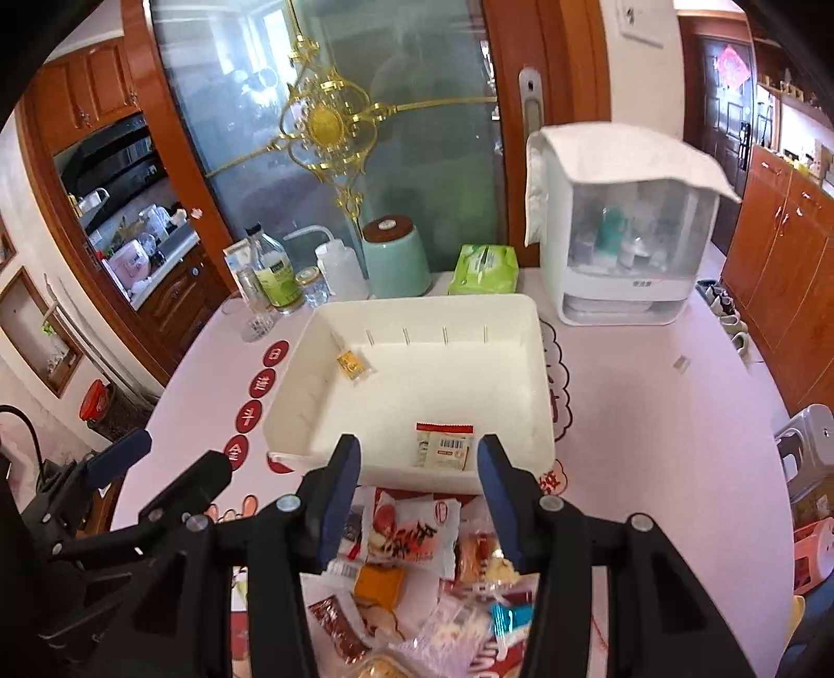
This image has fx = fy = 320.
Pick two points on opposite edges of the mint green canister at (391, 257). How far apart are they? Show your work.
Actual span ~ 10.1 cm
Opposite edges: (366, 263), (424, 251)
Span in pixels = sqrt((424 - 366)**2 + (263 - 251)**2) = 59 px
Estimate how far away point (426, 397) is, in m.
0.425
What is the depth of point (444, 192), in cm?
53.3
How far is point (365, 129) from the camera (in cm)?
43.7
